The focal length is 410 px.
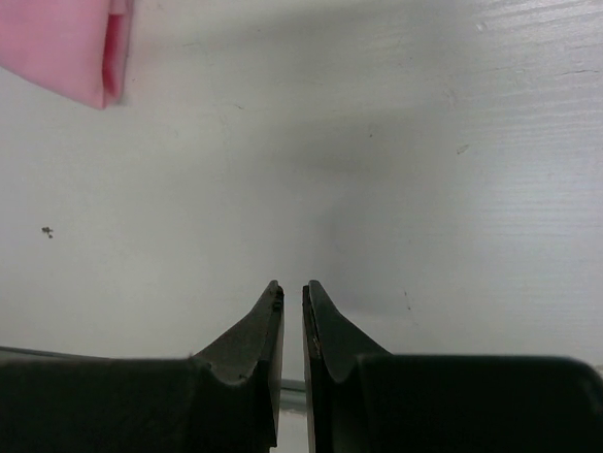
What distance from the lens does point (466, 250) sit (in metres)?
0.193

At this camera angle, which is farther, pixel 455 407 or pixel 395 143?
pixel 395 143

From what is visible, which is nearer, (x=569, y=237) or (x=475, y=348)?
(x=569, y=237)

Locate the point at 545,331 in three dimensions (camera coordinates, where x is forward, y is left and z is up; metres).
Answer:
(0.200, -0.120, -0.052)

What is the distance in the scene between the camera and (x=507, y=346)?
21.0 cm

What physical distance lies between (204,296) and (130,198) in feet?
0.248

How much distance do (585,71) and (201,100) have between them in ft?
0.531

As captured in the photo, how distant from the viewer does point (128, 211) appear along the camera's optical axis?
24.5cm

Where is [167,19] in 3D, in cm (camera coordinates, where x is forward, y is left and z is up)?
(18.5, 6.2, 9.6)

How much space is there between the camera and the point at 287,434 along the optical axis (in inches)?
11.31

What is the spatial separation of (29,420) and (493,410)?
0.118 feet

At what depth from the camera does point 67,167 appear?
244mm

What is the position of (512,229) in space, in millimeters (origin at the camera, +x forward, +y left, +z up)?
(182, -95, -1)

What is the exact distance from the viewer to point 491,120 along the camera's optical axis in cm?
16.5

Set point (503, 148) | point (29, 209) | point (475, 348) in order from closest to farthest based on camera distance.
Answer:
point (503, 148), point (475, 348), point (29, 209)

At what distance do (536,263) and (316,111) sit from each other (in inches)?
4.81

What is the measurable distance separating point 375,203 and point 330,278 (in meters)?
0.052

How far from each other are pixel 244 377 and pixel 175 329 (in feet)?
0.776

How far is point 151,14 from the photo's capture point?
187mm

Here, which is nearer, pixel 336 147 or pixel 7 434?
pixel 7 434

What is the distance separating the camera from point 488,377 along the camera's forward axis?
33mm

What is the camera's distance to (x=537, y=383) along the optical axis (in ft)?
0.108

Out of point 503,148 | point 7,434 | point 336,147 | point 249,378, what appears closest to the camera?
point 7,434
